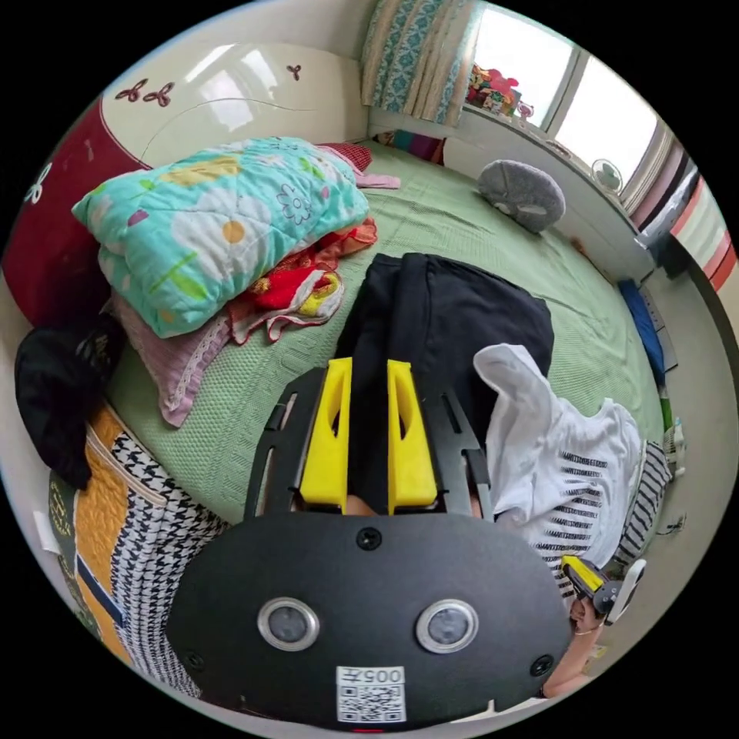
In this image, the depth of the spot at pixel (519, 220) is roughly 82.4 centimeters.
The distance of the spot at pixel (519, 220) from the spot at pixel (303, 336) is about 126.6 centimeters.
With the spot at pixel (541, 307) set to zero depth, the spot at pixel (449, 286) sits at -4.9 centimeters.
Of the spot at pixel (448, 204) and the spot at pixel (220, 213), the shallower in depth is the spot at pixel (220, 213).
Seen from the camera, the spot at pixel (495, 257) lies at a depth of 59.6 centimeters.
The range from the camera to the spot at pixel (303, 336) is 38.1 centimeters.
